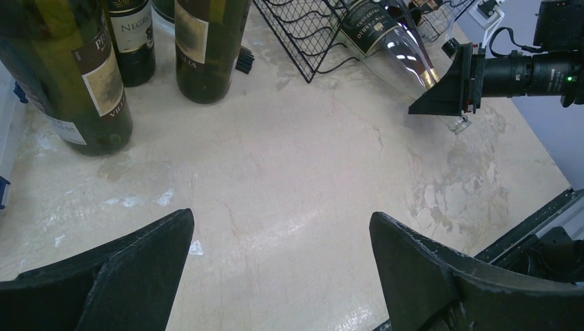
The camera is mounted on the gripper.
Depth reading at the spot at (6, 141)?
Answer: 30.5 centimetres
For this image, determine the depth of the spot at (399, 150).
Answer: 51.2 centimetres
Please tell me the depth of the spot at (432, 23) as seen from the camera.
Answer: 58.4 centimetres
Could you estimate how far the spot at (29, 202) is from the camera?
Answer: 30.4 centimetres
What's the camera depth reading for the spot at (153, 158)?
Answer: 36.5 centimetres
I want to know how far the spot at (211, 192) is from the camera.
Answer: 37.4 centimetres
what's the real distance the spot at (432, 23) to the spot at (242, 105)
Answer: 42.7 centimetres
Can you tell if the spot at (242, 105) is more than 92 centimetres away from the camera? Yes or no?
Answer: no
